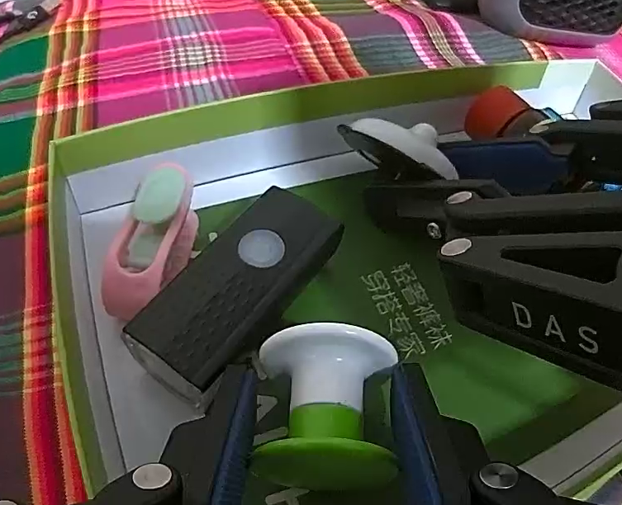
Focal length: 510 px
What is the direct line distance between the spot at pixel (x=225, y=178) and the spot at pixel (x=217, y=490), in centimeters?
Looks like 12.0 centimeters.

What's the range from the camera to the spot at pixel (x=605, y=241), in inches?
Somewhere near 3.3 inches.

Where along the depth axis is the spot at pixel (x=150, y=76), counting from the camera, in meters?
It's about 0.223 meters away.

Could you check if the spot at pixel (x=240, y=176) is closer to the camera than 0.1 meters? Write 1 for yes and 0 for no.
0

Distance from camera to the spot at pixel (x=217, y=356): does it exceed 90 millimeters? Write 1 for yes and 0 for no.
1

